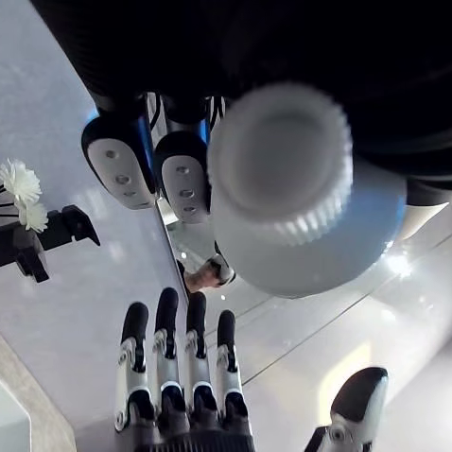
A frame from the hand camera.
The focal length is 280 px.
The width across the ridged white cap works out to 0.033 metres.
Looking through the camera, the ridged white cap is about 0.062 metres away.
